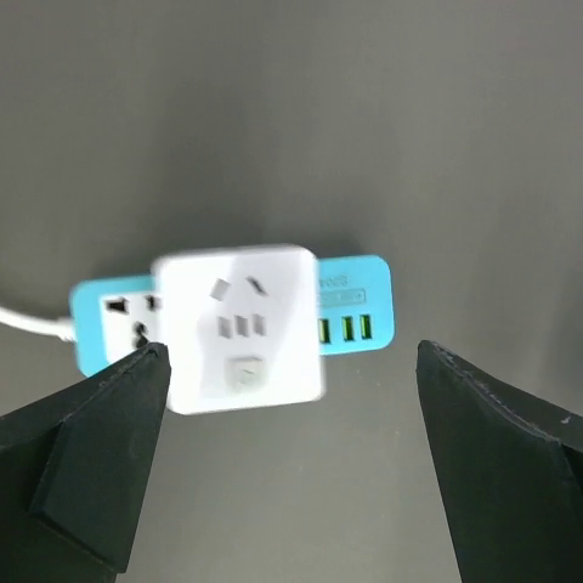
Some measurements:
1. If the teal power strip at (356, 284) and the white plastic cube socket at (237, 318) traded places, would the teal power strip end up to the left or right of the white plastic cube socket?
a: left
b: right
a
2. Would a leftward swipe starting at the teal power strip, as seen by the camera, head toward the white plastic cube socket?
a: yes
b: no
a
